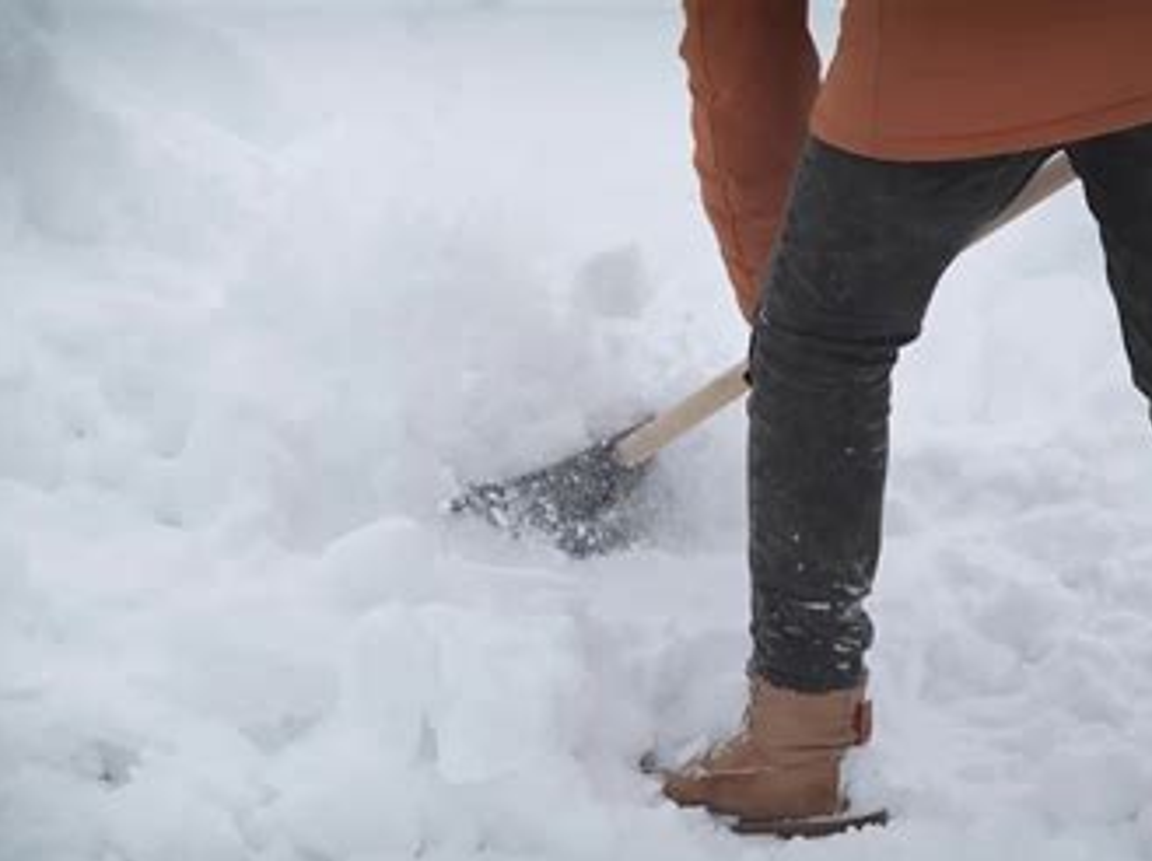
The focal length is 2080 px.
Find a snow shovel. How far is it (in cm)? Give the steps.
Pixel: (625, 456)
Opposite edges: (498, 526), (1073, 176)
Apparent span = √((1073 − 498)² + (526 − 176)²) = 673 px
True span ≈ 95.7 cm
Depth = focal length × true span ÷ apparent span = 2080 × 95.7 ÷ 673 = 295.8 cm
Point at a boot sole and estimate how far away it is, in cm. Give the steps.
Pixel: (782, 824)
Opposite edges: (642, 771), (887, 824)
Apparent span = √((887 − 642)² + (824 − 771)²) = 251 px
True span ≈ 28.4 cm
Depth = focal length × true span ÷ apparent span = 2080 × 28.4 ÷ 251 = 235.3 cm
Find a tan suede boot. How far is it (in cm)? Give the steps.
Pixel: (782, 764)
Opposite edges: (677, 803), (870, 726)
Apparent span = √((870 − 677)² + (803 − 726)²) = 208 px
True span ≈ 22.7 cm
Depth = focal length × true span ÷ apparent span = 2080 × 22.7 ÷ 208 = 227.0 cm
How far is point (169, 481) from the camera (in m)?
2.85
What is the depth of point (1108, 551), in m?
2.83
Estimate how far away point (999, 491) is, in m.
3.00
